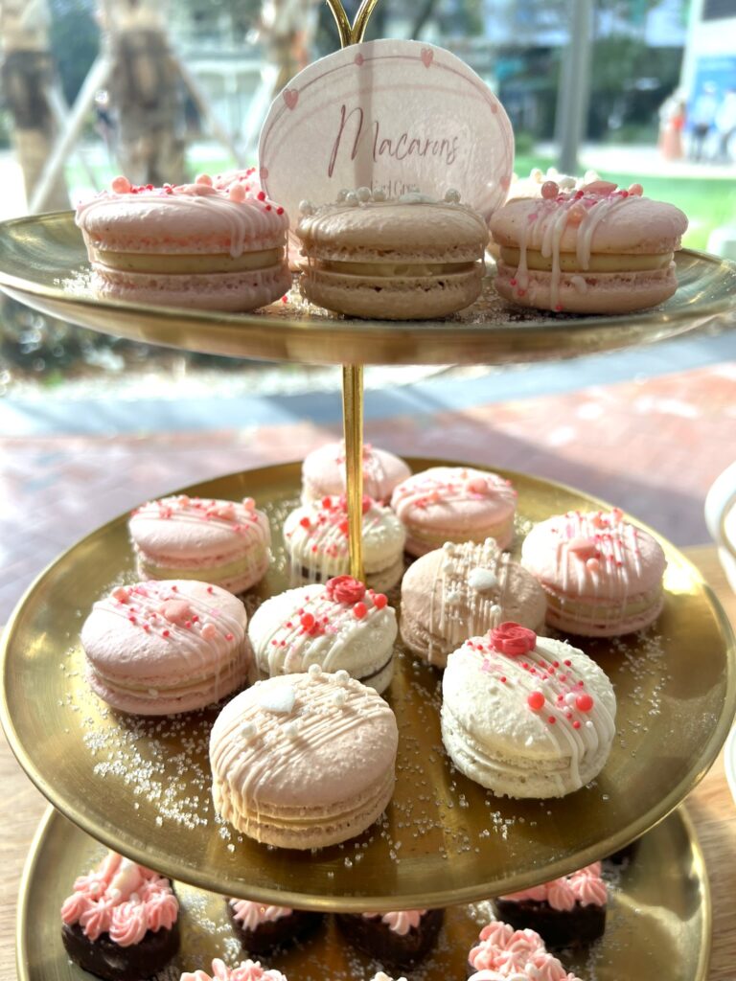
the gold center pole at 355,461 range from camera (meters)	0.362
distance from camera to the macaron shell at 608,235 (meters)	0.289
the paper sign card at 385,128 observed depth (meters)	0.316
